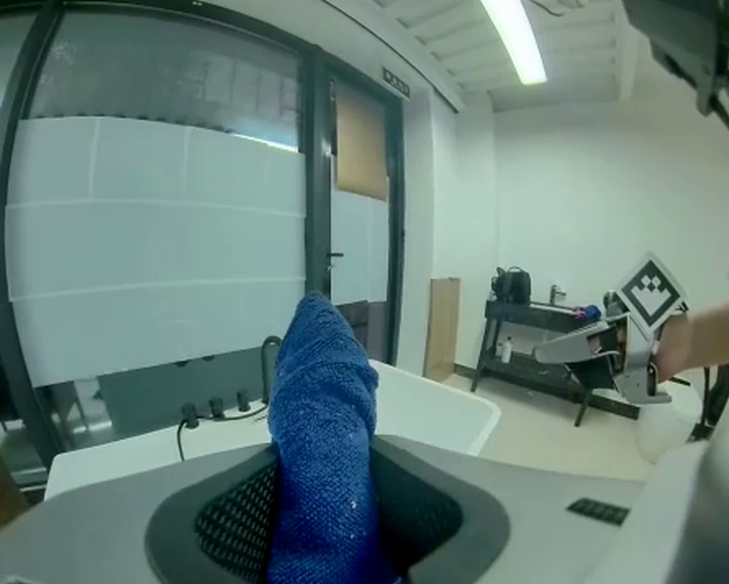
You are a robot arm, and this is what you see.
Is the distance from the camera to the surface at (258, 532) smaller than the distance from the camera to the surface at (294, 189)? yes
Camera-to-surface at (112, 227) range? around 0.570 m
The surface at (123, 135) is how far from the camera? around 0.547 m
